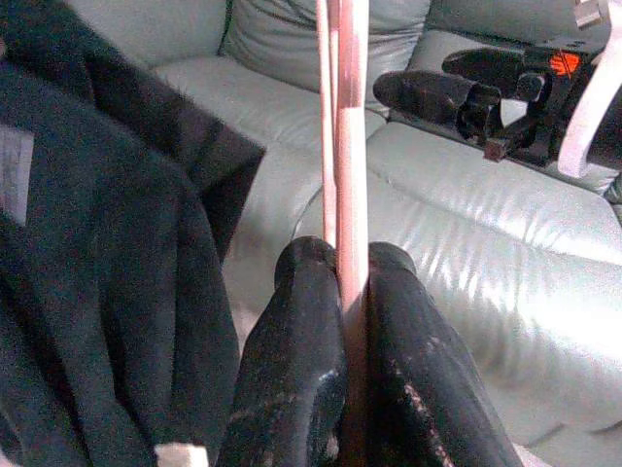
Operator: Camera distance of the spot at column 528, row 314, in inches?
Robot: 22.5 inches
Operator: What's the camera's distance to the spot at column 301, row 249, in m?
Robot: 0.084 metres
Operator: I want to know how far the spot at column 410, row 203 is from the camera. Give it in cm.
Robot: 69.3 centimetres
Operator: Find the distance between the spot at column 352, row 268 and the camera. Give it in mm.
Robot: 75 millimetres
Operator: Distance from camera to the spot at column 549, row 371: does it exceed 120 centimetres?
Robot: no
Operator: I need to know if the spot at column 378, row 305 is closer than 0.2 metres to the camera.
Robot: yes
